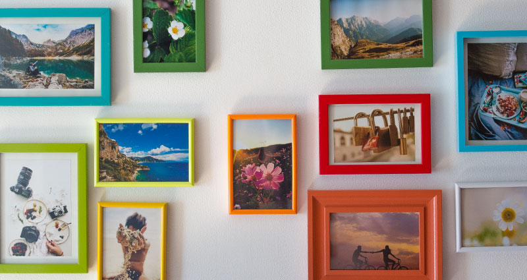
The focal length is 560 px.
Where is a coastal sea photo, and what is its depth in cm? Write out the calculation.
Pixel: (144, 152)
Endpoints: (99, 151), (191, 153)
Apparent span = sqrt((191 - 99)**2 + (153 - 151)**2) = 92 px
Physical span ~ 15.6 cm
Distance from the camera = focal length * physical span / apparent span = 560 * 15.6 / 92 = 95.0 cm
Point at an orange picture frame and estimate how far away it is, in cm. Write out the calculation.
Pixel: (232, 157)
Endpoints: (260, 213), (263, 114)
Apparent span = sqrt((263 - 260)**2 + (213 - 114)**2) = 99 px
Physical span ~ 16.6 cm
Distance from the camera = focal length * physical span / apparent span = 560 * 16.6 / 99 = 93.9 cm
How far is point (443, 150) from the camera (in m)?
0.952
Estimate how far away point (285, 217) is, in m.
0.953
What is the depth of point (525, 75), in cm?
94.3
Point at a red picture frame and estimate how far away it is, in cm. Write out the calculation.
Pixel: (372, 101)
Endpoints: (319, 133), (429, 134)
Apparent span = sqrt((429 - 319)**2 + (134 - 133)**2) = 110 px
Physical span ~ 18.4 cm
Distance from the camera = focal length * physical span / apparent span = 560 * 18.4 / 110 = 93.7 cm
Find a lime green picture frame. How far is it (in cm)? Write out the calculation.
Pixel: (146, 120)
Endpoints: (93, 152), (192, 149)
Apparent span = sqrt((192 - 93)**2 + (152 - 149)**2) = 99 px
Physical span ~ 16.6 cm
Distance from the camera = focal length * physical span / apparent span = 560 * 16.6 / 99 = 93.9 cm
